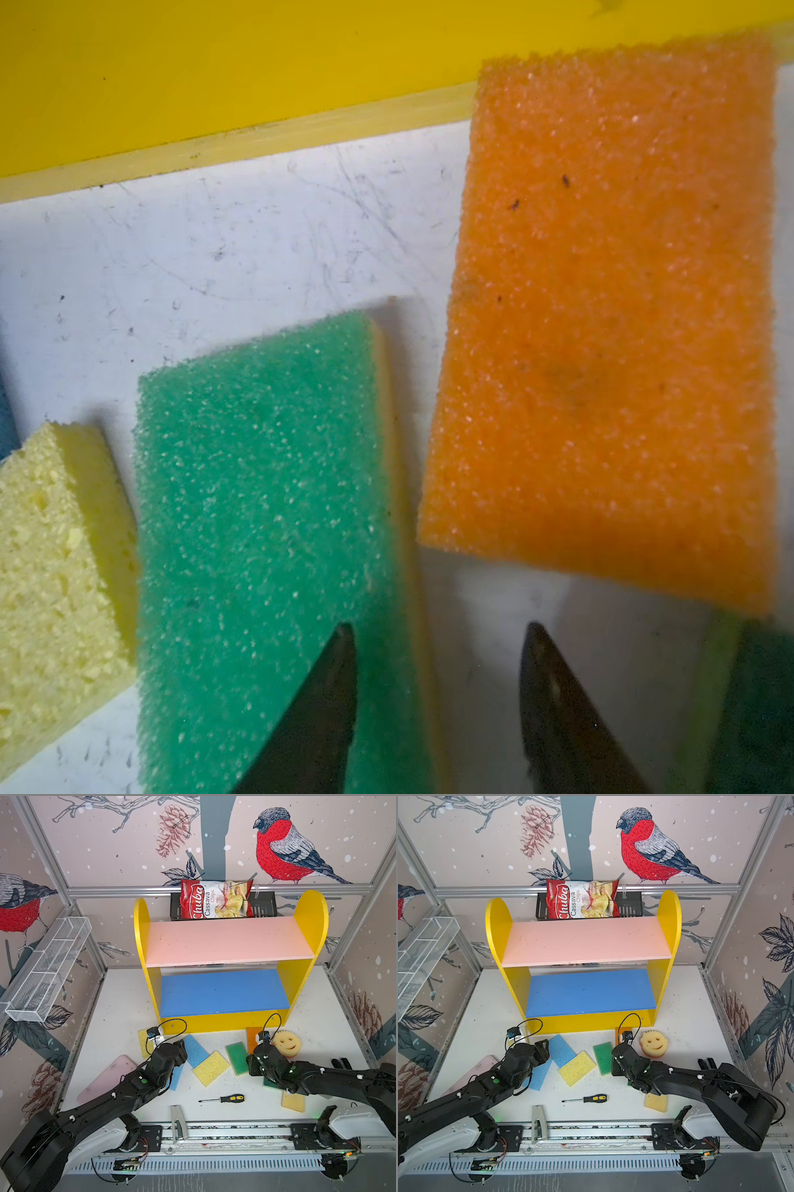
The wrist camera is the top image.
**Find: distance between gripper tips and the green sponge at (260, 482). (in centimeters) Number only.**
5.6

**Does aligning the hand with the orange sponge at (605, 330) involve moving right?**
yes

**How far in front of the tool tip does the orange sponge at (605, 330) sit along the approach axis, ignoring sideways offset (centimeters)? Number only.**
3.1

